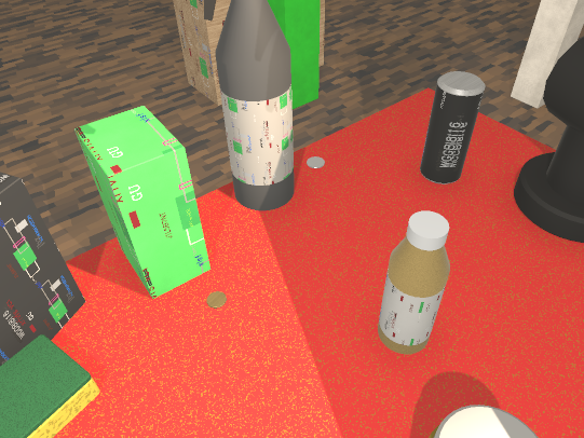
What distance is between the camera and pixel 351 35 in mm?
2411

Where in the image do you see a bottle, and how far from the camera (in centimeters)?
(415, 284), 37.3 centimeters

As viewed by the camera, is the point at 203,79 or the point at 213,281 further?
the point at 203,79

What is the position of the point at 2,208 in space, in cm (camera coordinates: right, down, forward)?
(-22.2, -0.8, 37.4)

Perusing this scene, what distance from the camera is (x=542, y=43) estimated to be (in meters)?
1.739

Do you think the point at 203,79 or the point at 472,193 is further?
the point at 203,79

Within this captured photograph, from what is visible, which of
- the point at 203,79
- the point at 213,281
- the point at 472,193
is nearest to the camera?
the point at 213,281

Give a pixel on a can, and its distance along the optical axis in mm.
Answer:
(451, 126), 551 mm

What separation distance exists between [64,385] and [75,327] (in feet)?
0.285

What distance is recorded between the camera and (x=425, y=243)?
0.353 metres

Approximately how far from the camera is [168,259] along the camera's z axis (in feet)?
1.557

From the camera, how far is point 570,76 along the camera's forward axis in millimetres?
479

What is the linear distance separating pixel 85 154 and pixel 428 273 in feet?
1.050

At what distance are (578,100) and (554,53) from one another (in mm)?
1497

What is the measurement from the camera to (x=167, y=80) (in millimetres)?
2100

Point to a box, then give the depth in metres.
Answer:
(147, 196), 0.416 metres

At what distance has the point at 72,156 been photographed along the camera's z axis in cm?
170.6

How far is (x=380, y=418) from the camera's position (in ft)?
1.311

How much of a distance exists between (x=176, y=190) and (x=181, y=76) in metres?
1.841

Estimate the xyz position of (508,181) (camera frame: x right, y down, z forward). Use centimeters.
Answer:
(28.1, -4.8, 61.5)
